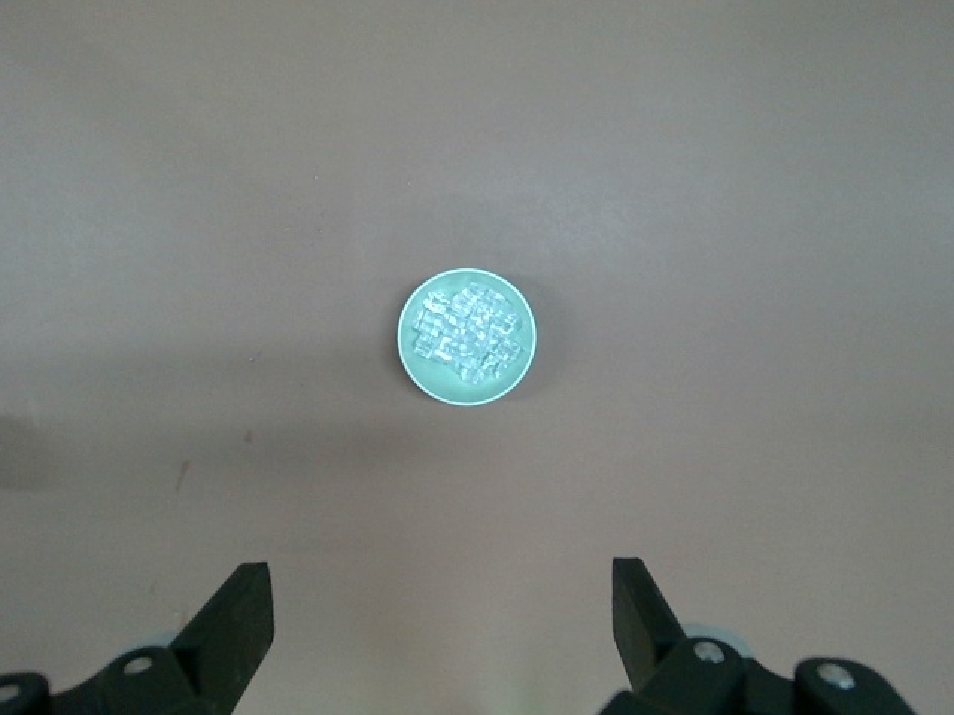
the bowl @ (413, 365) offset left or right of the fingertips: Left by 2.0 in.
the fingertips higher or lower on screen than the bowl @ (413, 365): Lower.
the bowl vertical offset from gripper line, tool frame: Up by 0.2 in.
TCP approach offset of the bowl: 16.4 in.
